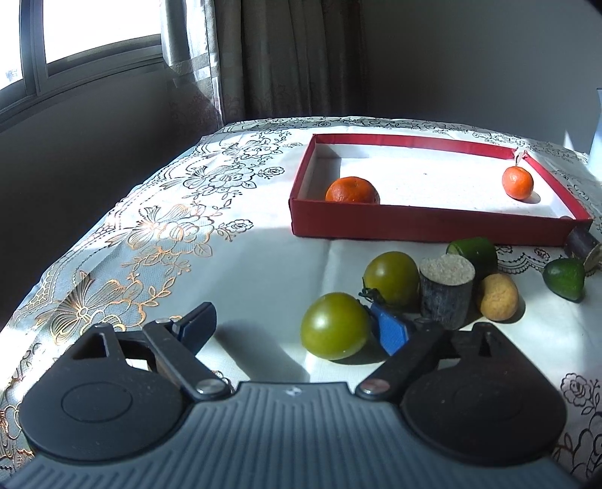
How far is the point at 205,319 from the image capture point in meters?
0.129

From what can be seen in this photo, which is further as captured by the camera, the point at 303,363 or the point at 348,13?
the point at 348,13

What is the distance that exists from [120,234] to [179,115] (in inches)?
20.13

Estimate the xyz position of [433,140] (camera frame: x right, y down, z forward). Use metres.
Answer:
(0.187, -0.131, 0.324)

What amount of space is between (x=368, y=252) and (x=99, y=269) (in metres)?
0.230

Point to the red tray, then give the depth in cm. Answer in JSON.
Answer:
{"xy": [414, 226], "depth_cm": 19.8}

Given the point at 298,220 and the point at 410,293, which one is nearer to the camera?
the point at 410,293

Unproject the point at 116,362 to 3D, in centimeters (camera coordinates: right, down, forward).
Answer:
(-5.0, 3.5, 6.2)

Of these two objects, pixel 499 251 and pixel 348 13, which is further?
pixel 348 13

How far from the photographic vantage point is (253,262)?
0.205 metres

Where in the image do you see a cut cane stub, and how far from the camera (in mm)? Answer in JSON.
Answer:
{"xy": [446, 290], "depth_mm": 131}

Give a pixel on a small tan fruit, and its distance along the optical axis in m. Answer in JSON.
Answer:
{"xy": [498, 297], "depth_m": 0.129}

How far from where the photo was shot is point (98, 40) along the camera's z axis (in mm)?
449

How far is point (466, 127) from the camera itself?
1.669 ft

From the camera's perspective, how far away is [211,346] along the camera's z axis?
0.147 metres

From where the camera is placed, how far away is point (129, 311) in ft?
0.548

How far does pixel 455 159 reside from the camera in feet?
1.060

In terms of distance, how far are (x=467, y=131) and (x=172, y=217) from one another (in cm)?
58.6

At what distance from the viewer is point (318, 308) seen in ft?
0.430

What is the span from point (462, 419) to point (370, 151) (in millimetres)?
345
